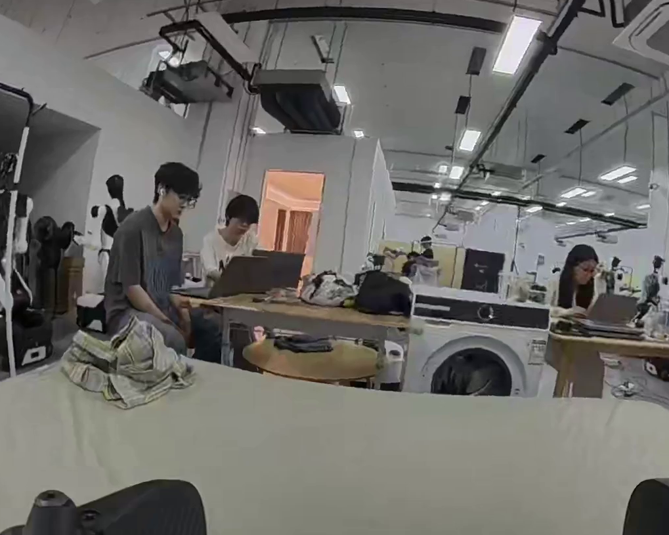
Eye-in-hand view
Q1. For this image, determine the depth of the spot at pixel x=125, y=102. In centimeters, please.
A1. 450.9 centimeters

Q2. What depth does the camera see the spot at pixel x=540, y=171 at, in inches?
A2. 292.5 inches

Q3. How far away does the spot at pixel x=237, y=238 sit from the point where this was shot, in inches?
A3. 92.0 inches

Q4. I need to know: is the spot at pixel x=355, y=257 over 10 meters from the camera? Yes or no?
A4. no

